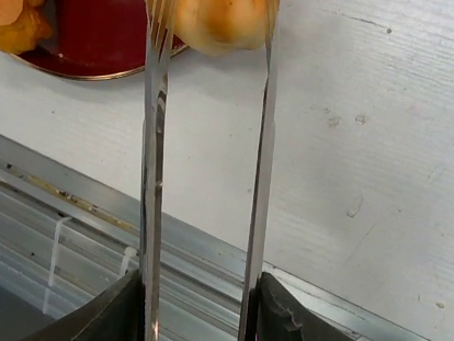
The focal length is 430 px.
> Sideways adjustment for the bread at (222, 12)? [metres] Format: JSON Positive means right.
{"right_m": 0.007}
> Sideways adjustment for the plate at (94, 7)? [metres] Format: JSON Count right as positive.
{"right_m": -0.082}
> please estimate depth for the bread at (222, 12)
[metres] Format: JSON
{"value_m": 0.205}
